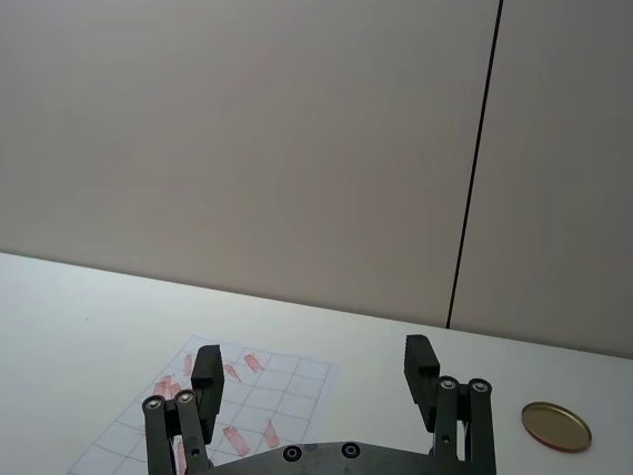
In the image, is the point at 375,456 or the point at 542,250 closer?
the point at 375,456

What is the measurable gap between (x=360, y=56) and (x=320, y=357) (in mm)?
383

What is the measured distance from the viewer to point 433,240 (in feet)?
1.986

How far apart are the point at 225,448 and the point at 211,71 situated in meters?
0.467

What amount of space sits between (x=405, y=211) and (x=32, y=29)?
60.3 cm

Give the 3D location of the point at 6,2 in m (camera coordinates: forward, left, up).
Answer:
(0.620, 0.452, 0.343)

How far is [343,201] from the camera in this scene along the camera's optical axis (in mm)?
615

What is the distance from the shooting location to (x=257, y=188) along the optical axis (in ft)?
2.094

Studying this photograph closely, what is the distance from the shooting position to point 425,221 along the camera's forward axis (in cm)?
59.7

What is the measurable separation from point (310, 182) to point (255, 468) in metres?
0.531

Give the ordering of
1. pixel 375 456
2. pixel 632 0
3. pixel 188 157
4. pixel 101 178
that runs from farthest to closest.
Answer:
pixel 101 178 > pixel 188 157 > pixel 632 0 > pixel 375 456

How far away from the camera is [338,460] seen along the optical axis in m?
0.103

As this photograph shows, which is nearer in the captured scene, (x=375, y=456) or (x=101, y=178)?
(x=375, y=456)

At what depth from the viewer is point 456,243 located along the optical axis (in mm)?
599

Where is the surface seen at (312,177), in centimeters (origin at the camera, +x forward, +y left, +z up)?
(61.2, 0.6, 8.4)

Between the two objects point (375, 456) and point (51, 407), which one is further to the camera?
point (51, 407)

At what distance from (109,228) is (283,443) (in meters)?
0.488

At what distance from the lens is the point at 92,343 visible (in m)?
0.576

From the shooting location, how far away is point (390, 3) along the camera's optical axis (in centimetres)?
50.8

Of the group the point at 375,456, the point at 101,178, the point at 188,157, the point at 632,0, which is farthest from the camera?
the point at 101,178

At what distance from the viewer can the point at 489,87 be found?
0.518 meters

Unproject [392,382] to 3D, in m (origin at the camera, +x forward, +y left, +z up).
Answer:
(0.531, -0.092, -0.176)

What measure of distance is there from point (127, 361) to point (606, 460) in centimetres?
54.6
